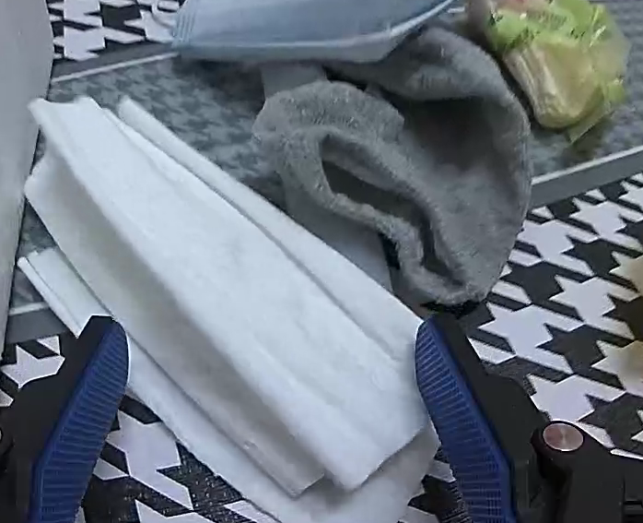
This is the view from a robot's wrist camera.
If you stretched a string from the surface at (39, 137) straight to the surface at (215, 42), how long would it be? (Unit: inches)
Approximately 2.8 inches.

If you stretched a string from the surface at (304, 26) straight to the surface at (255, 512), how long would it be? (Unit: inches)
Approximately 5.2 inches.

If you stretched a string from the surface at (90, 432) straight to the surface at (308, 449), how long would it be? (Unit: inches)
Approximately 1.7 inches.

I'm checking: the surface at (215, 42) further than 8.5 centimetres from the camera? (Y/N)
Y.

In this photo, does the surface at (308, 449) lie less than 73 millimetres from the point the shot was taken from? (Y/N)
N.

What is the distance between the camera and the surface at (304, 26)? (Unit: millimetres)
Approximately 159 millimetres.

